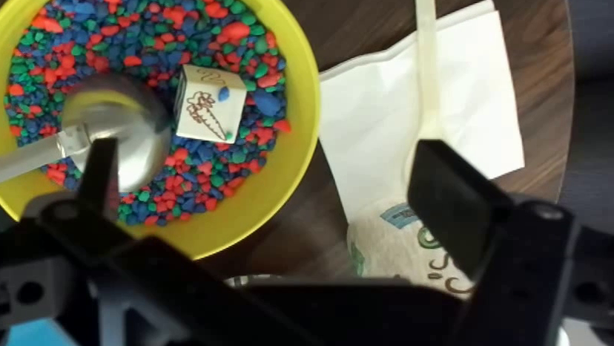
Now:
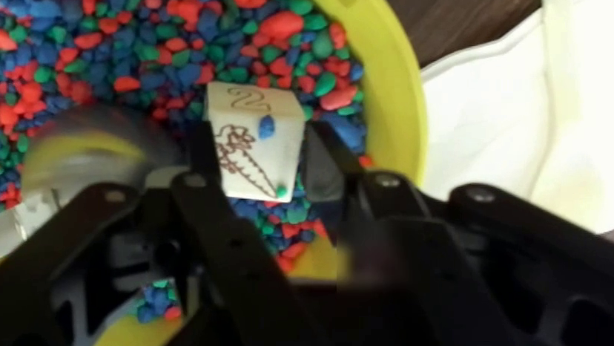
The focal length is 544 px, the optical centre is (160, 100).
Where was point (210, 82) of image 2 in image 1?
[186, 65]
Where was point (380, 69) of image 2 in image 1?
[294, 64]
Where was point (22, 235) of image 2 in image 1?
[62, 151]
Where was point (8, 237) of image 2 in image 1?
[52, 152]
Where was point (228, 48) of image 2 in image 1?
[201, 42]
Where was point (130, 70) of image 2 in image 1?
[135, 52]
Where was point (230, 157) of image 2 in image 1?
[198, 112]
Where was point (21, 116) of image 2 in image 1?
[58, 77]
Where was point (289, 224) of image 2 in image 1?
[233, 163]
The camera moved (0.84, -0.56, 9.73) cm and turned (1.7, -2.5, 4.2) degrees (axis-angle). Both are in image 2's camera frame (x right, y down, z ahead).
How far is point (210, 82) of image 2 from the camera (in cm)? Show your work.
Same point in image 1: (186, 65)
Lens distortion: small
Without the rotation = (186, 65) rotated by (-1.7, 2.5, -4.2) degrees = (208, 78)
Shift in y = 78 - 82 = -4 px, too small to triangulate
Estimated depth ≈ 18.8 cm
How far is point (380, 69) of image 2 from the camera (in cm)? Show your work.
Same point in image 1: (294, 64)
Lens distortion: small
Without the rotation = (294, 64) rotated by (-1.7, 2.5, -4.2) degrees = (317, 69)
Shift in x = 317 - 380 = -63 px
Pixels from centre = 317 - 160 = 157 px
Depth = (focal length · move right - pixels from centre · move ahead) / shift = (544 · 0.84 - 157 · 9.73) / (-63) = (456.96 - 1527.61) / (-63) = -1070.65 / (-63) = 17.0 cm
